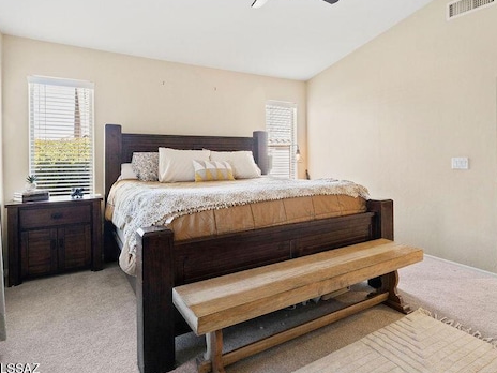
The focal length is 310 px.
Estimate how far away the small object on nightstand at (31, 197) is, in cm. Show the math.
Endpoints: (13, 197), (49, 194)
Real size ~ 35.9 cm
Apparent size = sqrt((49 - 13)**2 + (197 - 194)**2) = 36 px
Depth = focal length * real size / apparent size = 310 * 35.9 / 36 = 309.1 cm
